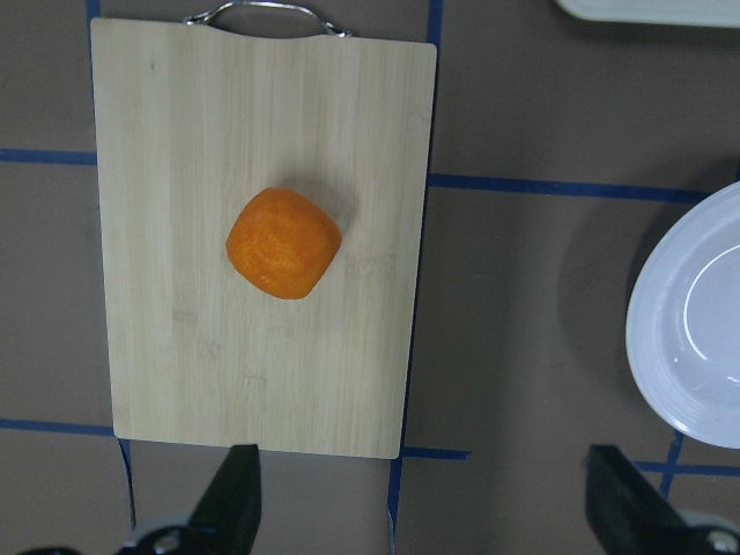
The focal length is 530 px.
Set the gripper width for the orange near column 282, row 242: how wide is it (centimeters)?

Something like 6.3 cm.

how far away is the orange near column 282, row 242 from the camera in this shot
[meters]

It's roughly 0.313 m from the lens.

